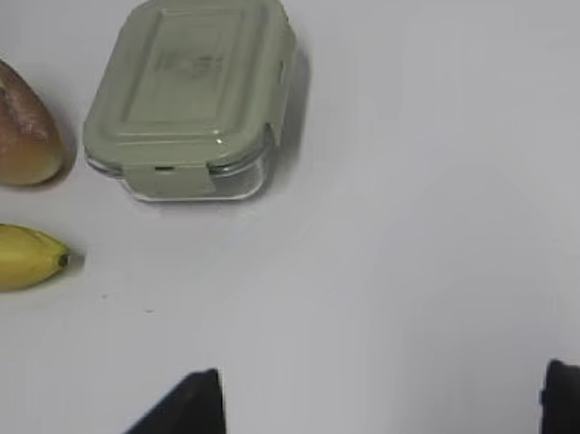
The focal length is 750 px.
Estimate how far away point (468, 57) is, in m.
0.497
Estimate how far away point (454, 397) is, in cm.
36.3
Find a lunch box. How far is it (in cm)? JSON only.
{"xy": [192, 91], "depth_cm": 41.6}
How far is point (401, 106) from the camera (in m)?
0.477
